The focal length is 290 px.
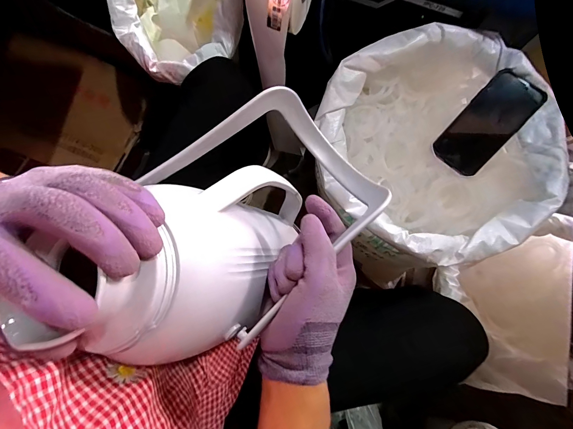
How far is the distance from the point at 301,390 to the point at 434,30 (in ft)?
1.726

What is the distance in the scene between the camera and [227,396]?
1.253ft

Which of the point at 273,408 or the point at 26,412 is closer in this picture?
the point at 26,412

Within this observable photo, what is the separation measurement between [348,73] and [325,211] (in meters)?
0.318

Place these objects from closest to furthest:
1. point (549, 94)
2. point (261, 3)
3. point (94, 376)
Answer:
point (94, 376) → point (261, 3) → point (549, 94)

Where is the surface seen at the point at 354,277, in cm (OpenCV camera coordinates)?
(6.0, 5.6, 25.2)

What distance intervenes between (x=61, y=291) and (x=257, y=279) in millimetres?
144

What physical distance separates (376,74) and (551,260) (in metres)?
0.561

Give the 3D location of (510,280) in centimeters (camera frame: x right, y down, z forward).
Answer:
(51.7, 15.3, 65.8)

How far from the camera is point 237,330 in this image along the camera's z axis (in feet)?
0.796

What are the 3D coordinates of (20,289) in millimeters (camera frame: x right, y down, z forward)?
(-129, 36, 139)

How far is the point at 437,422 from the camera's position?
2.638 ft

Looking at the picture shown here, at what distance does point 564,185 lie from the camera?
1.272ft

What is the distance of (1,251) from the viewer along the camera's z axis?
143mm

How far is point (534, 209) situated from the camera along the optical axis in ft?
1.319

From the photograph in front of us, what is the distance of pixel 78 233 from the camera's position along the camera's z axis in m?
0.147

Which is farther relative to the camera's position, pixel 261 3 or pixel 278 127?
pixel 278 127

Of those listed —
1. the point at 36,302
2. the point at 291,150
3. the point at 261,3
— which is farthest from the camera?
the point at 291,150

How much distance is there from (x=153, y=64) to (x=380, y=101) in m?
0.472

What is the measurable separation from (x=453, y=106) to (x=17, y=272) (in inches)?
22.87

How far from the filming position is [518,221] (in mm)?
410

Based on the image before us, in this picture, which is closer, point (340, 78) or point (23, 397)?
point (23, 397)

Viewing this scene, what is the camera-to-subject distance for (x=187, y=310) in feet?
0.663
